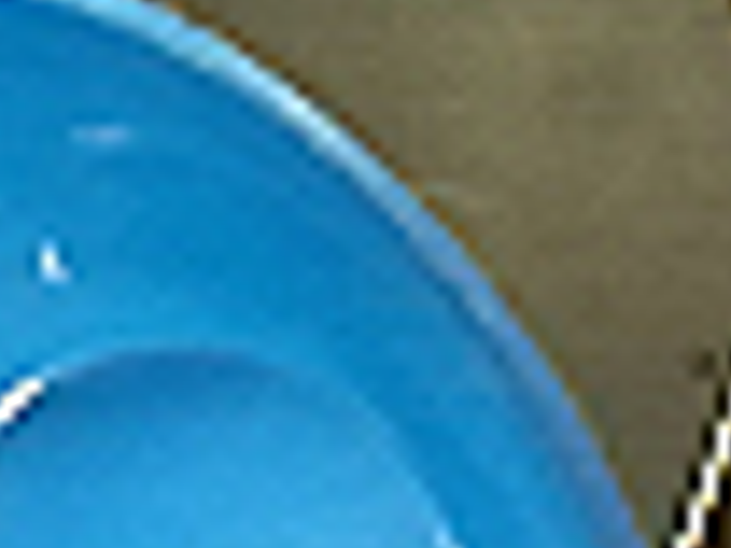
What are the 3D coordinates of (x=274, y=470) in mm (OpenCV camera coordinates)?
(-12, 27, 176)

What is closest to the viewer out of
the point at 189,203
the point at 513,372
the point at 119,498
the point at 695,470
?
the point at 513,372

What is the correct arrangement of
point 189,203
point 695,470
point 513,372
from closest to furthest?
point 513,372, point 189,203, point 695,470

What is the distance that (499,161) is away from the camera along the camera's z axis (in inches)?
17.80

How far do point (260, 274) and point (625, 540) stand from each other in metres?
0.060

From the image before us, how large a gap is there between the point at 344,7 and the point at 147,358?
1.053 feet

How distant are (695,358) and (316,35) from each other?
18.8 centimetres

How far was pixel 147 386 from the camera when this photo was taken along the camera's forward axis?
184 millimetres

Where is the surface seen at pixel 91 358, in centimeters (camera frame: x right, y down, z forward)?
(-3.9, 1.2, 18.5)

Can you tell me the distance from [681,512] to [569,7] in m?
0.181

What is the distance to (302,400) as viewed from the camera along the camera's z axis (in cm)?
17.3

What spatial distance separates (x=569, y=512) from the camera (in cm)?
11.8

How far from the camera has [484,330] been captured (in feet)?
0.372

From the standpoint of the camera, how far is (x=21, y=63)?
13.5 centimetres

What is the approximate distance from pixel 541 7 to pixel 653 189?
0.262 feet

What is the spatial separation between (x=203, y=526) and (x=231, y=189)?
60 millimetres

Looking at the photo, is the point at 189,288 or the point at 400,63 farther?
the point at 400,63

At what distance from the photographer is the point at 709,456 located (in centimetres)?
41.3

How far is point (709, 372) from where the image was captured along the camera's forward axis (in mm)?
417

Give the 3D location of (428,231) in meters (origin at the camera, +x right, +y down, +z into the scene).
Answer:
(0.006, -0.004, 0.115)

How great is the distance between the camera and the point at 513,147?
45.1cm

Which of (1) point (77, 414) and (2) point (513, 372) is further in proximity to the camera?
(1) point (77, 414)

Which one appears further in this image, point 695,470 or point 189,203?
point 695,470
